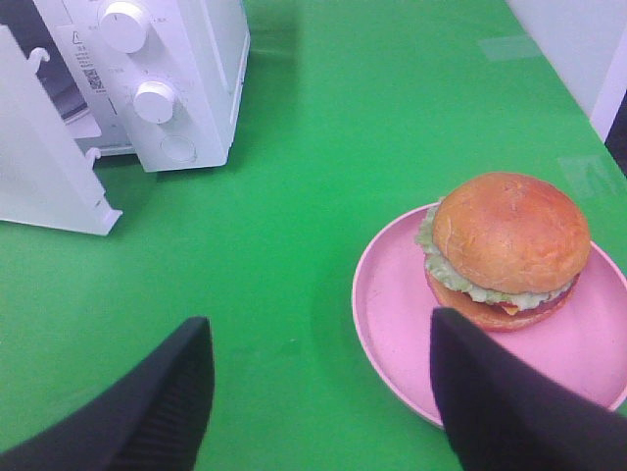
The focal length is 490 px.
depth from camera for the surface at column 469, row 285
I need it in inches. Around 14in.
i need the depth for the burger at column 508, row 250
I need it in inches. Around 13in.
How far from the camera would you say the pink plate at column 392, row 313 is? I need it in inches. Around 16in.
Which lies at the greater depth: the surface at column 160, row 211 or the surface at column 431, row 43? The surface at column 431, row 43.
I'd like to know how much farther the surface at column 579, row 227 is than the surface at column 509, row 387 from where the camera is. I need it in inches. Around 10in.
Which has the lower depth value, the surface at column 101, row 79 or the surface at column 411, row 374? The surface at column 411, row 374.
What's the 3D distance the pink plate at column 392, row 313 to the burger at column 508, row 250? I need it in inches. Around 4in.
